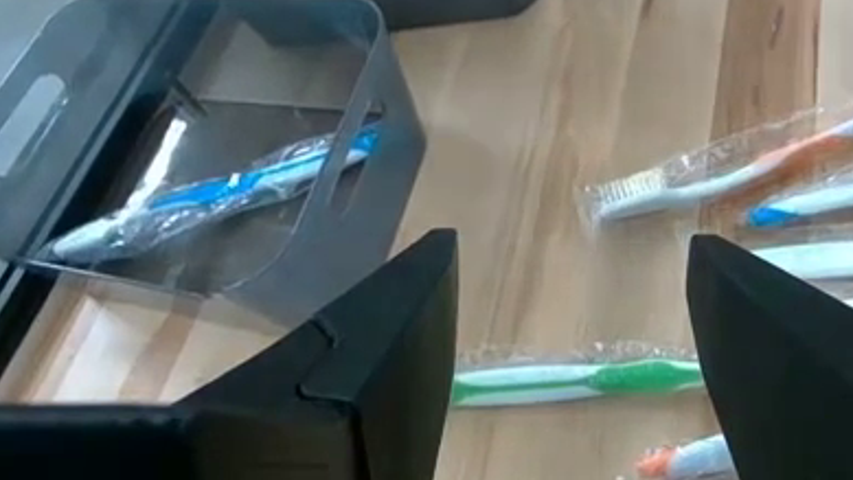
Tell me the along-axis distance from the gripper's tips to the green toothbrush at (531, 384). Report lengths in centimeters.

Around 13.2cm

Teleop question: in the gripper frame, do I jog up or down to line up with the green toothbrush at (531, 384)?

Down

